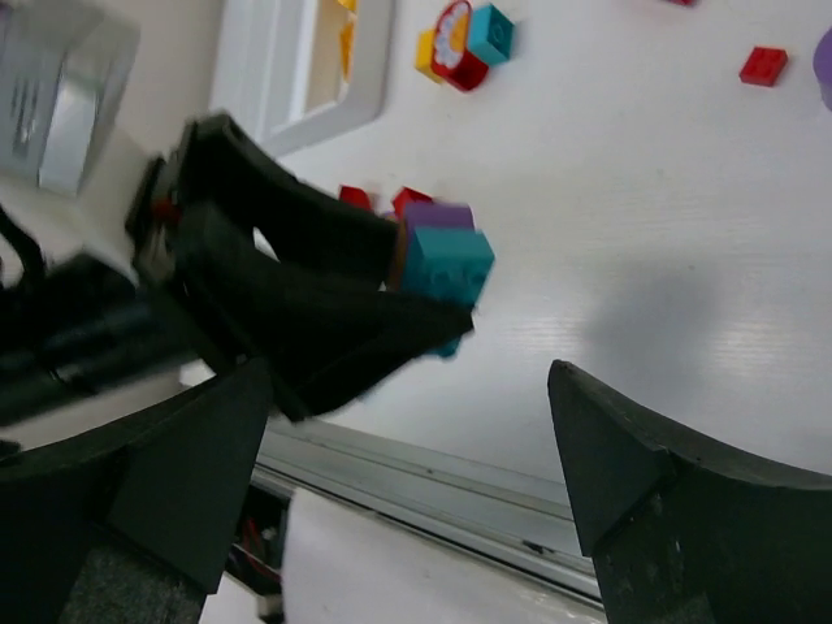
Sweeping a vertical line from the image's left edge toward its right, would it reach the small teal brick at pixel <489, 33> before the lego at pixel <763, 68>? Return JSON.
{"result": "yes"}

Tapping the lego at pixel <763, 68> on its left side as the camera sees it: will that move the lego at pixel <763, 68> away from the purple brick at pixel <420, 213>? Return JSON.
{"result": "yes"}

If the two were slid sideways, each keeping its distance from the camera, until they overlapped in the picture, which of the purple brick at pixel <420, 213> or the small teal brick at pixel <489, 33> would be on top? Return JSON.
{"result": "the purple brick"}

